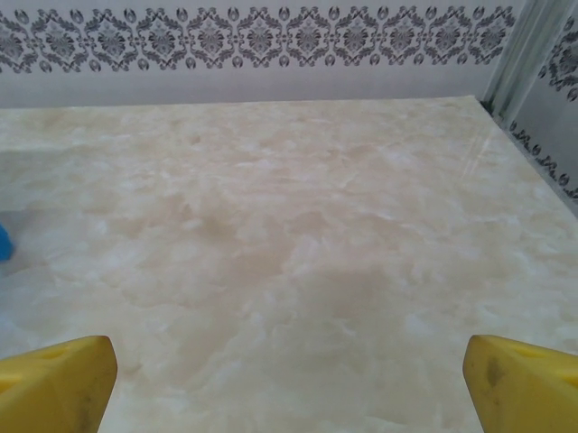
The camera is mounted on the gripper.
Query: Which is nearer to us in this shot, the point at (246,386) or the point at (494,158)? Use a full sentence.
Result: The nearer to the camera, of the point at (246,386) and the point at (494,158), is the point at (246,386).
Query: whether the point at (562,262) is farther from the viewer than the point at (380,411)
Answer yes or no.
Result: yes
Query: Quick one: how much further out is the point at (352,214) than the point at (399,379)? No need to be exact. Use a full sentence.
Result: The point at (352,214) sits deeper in the scene than the point at (399,379), by 10 cm.
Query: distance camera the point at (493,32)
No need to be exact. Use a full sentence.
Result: The camera is separated from the point at (493,32) by 45 cm.
